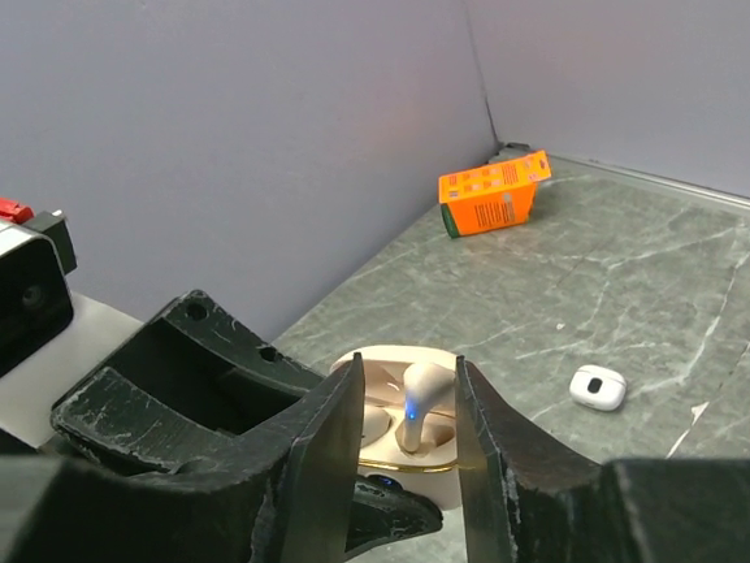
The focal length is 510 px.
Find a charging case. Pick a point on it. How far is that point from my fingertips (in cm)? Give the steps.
Where the fingertips would meet: pixel (407, 372), depth ≈ 14.9 cm
Charging case: pixel (429, 471), depth ≈ 15.4 cm
Ahead = object depth - fingertip depth = 15.4 - 14.9 = 0.5 cm
Right of the fingertips ≈ 0.7 cm
Down from the fingertips ≈ 3.0 cm
Straight-line distance = √(ahead² + right² + down²) = √(0.5² + 0.7² + 3.0²) = 3.1 cm
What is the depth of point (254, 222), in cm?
69.1
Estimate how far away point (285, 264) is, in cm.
75.0
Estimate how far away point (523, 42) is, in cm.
76.7
